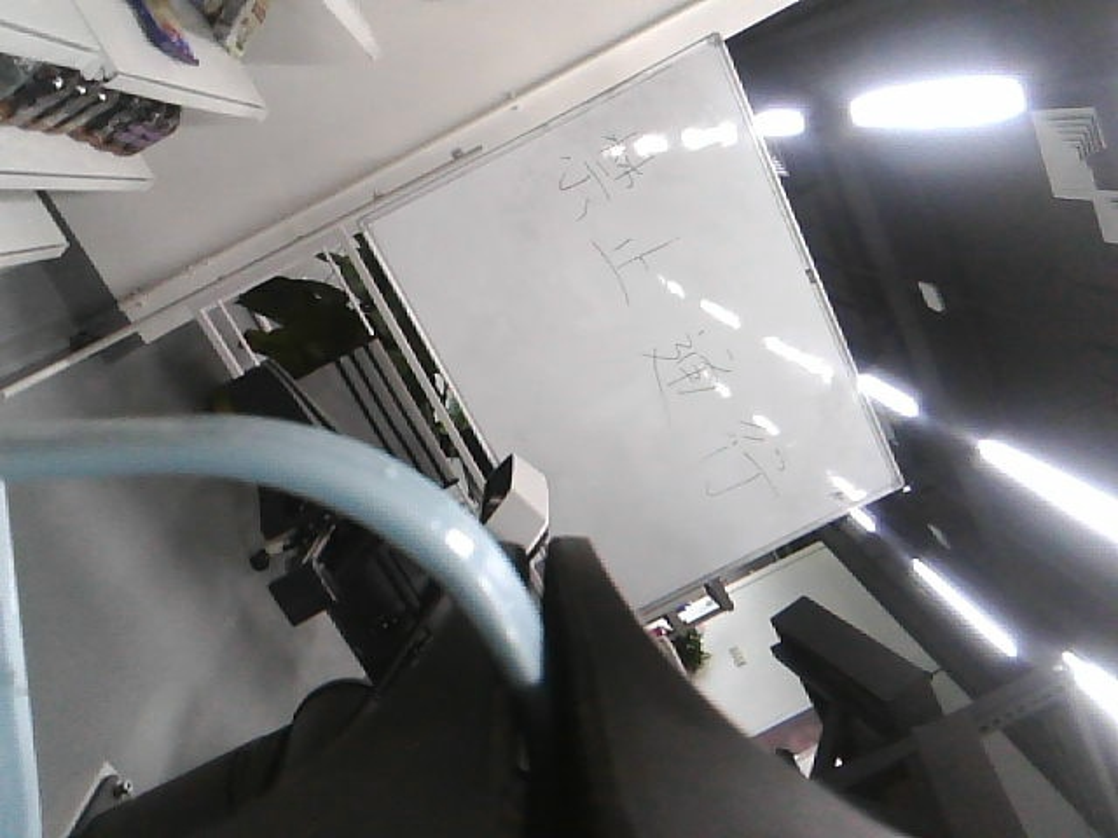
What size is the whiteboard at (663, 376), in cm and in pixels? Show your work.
Real span ≈ 114.7 cm
Edges: (539, 128), (753, 556)
Apparent span = √((753 - 539)² + (556 - 128)²) = 479 px
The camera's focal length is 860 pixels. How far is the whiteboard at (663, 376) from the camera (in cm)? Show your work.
Distance from the camera = focal length × real span / apparent span = 860 × 114.7 / 479 = 205.9 cm
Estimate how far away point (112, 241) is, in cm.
218.3
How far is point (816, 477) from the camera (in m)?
2.113
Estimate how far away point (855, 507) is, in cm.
212.4
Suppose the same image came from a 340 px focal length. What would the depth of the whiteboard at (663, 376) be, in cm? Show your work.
Distance from the camera = focal length × real span / apparent span = 340 × 114.7 / 479 = 81.4 cm
